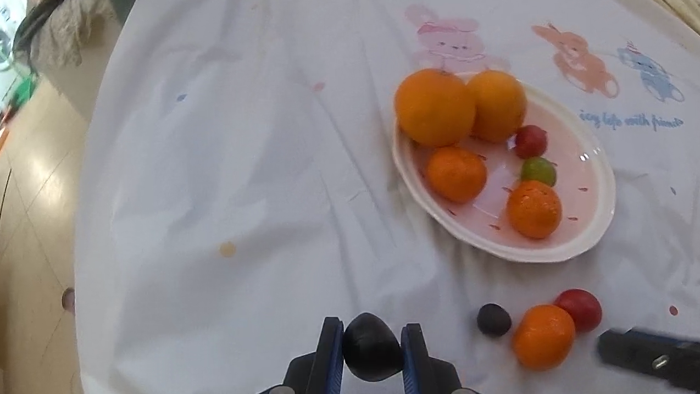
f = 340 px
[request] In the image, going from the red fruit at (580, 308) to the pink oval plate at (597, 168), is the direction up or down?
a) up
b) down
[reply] a
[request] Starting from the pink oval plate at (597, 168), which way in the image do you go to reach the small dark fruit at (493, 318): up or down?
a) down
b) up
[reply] a
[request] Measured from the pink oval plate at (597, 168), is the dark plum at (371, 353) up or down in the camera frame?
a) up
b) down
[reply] b
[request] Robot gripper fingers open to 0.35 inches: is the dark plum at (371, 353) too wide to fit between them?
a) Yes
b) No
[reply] a
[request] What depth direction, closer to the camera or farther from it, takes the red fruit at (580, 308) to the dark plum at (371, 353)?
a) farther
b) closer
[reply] b
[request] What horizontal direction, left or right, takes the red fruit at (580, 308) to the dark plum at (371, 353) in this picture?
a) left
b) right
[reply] a
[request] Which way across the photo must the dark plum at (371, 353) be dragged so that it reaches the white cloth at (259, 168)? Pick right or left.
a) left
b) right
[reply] a
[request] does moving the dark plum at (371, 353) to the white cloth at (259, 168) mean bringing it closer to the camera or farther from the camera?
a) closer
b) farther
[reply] b
